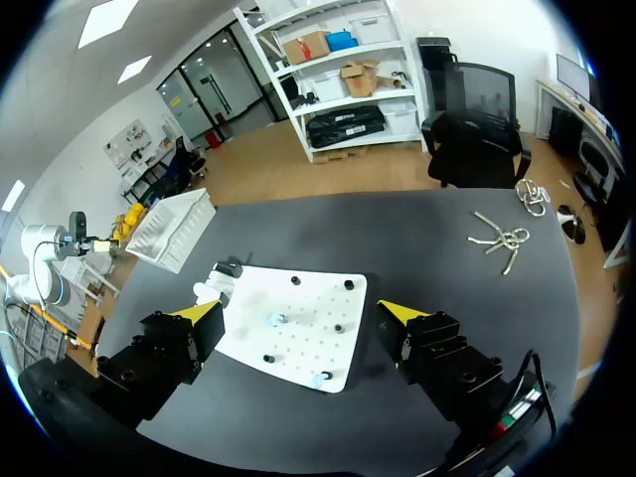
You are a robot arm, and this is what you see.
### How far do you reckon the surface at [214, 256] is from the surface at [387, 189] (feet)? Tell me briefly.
Straight line: 4.4 feet.

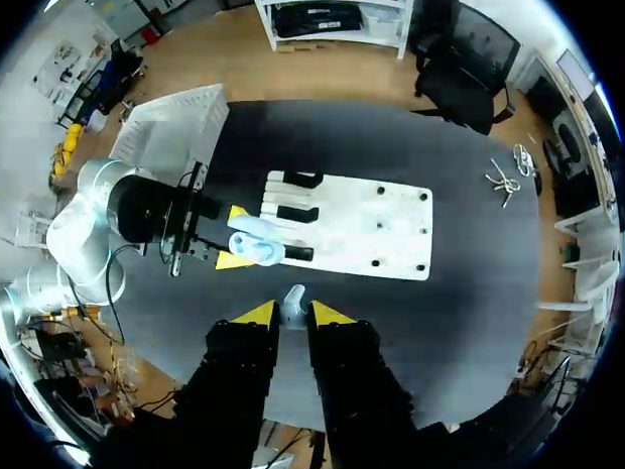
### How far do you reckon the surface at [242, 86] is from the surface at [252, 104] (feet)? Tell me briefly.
Straight line: 4.4 feet.

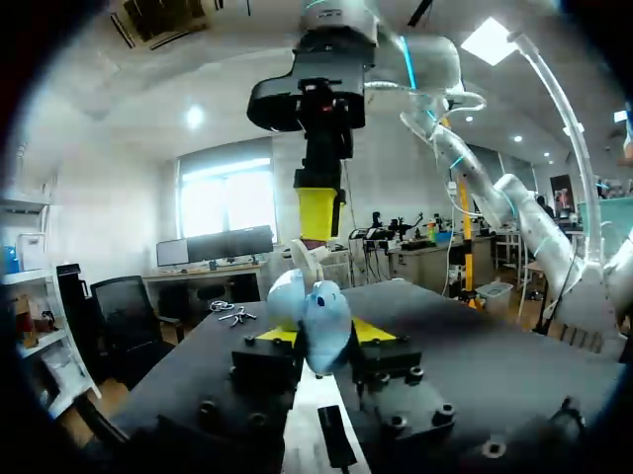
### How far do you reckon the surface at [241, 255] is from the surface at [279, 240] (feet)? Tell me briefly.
Straight line: 1.9 feet.

